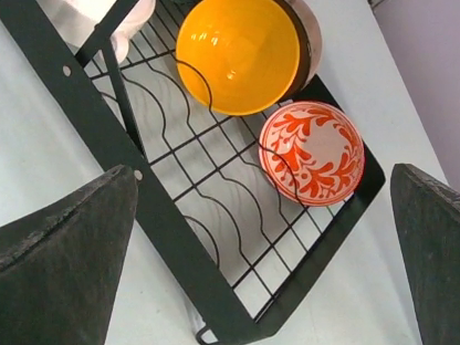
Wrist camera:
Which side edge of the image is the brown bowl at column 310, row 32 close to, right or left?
right
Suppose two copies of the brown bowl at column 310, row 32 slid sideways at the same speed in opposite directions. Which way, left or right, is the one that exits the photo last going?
left
